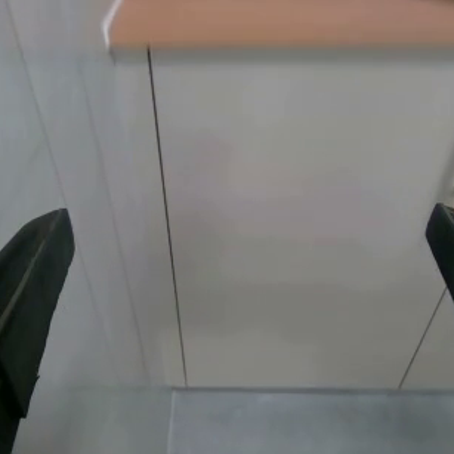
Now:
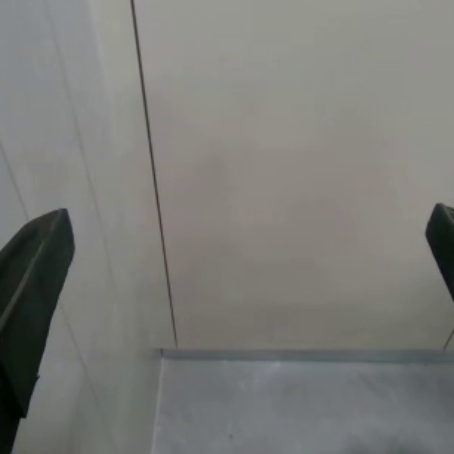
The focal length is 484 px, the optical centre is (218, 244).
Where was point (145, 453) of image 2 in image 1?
out of view
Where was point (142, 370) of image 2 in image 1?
[160, 408]
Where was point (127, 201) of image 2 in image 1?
[151, 289]
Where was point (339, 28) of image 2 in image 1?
[301, 189]
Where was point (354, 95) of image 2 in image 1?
[315, 225]
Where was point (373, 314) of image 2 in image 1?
[341, 362]
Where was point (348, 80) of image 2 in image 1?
[310, 217]
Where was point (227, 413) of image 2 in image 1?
[227, 438]
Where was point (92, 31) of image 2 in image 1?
[132, 193]
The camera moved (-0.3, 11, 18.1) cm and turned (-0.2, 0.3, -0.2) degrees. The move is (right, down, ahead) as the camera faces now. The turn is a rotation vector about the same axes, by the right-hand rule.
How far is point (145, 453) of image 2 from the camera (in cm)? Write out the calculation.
Match in image 1: out of view, so can't triangulate
Depth by eye ~ 67.5 cm
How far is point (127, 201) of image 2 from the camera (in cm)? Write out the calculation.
Match in image 1: (151, 289)
Lens distortion: small
Without the rotation = (151, 289) rotated by (0.2, -0.3, 0.2) degrees = (148, 287)
Disparity in y = 287 - 201 = 86 px
Pixels from centre = 287 - 244 = 43 px
Depth = (focal length * move down - pixels from centre * move ahead) / disparity = (484 * 11 - 43 * 18.1) / 86 = (5324 - 778.3) / 86 = 4545.7 / 86 = 52.9 cm
